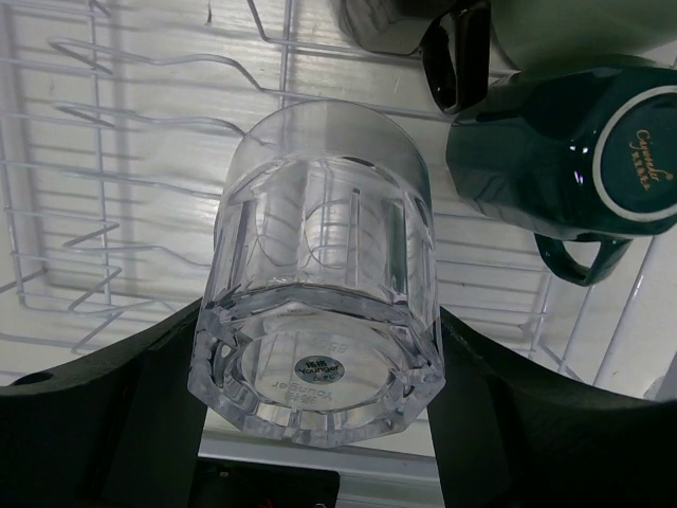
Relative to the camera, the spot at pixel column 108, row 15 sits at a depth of 9.7 in.
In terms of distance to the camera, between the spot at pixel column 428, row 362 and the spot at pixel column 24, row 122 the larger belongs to the spot at pixel column 24, row 122.
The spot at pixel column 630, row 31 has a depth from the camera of 6.5 in.
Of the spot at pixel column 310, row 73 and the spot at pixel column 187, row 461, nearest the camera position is the spot at pixel column 187, row 461.
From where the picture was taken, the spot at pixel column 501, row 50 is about 9.5 in away.
